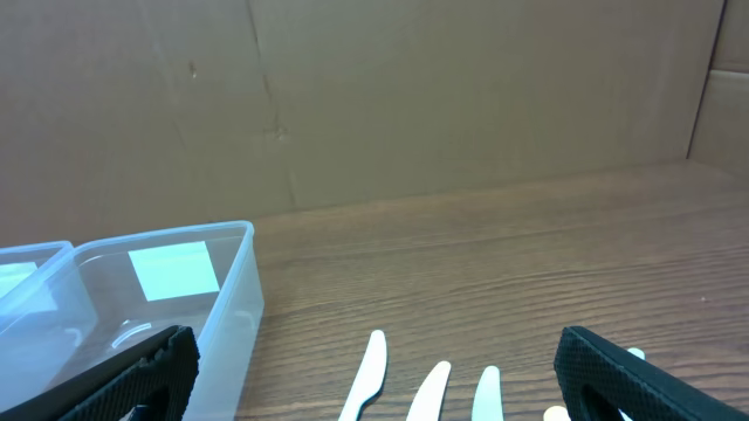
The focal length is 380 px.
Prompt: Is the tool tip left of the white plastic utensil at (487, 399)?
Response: Yes

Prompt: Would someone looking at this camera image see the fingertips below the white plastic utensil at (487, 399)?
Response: No

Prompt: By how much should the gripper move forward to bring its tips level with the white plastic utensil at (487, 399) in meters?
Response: 0.124 m

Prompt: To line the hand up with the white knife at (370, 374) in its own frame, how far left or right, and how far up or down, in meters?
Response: Left 0.002 m, down 0.185 m

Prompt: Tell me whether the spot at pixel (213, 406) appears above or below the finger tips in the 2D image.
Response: Below

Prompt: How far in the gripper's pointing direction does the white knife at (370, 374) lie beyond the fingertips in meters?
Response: 0.157 m

